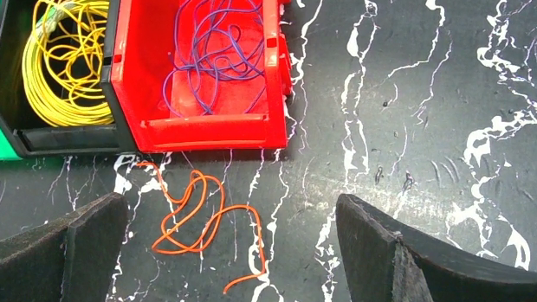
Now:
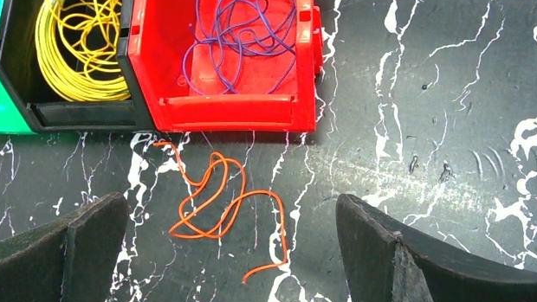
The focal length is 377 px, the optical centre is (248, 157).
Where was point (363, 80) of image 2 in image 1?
[330, 100]
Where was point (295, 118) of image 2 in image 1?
[269, 136]
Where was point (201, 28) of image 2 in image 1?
[179, 56]
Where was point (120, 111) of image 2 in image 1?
[104, 134]
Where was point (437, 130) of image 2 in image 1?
[399, 142]
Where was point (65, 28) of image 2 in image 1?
[51, 58]
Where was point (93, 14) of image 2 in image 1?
[77, 45]
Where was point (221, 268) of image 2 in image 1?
[203, 282]
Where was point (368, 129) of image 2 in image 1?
[336, 144]
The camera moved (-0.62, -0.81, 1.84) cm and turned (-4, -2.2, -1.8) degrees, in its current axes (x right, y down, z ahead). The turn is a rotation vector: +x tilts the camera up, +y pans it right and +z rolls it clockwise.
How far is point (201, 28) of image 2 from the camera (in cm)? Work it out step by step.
Same point in image 1: (179, 56)
Lens distortion: small
With the camera's turn undone = (179, 56) rotated by (4, 2.2, 1.8) degrees = (196, 26)
Parallax in x = 196 − 201 = -5 px, too small to triangulate
Depth by eye ≈ 31.8 cm
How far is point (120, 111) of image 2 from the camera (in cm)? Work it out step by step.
Same point in image 1: (104, 134)
Lens distortion: small
With the camera's turn undone = (104, 134) rotated by (4, 2.2, 1.8) degrees = (121, 104)
Parallax in y = 104 − 111 = -7 px, too small to triangulate
Depth by eye ≈ 28.6 cm
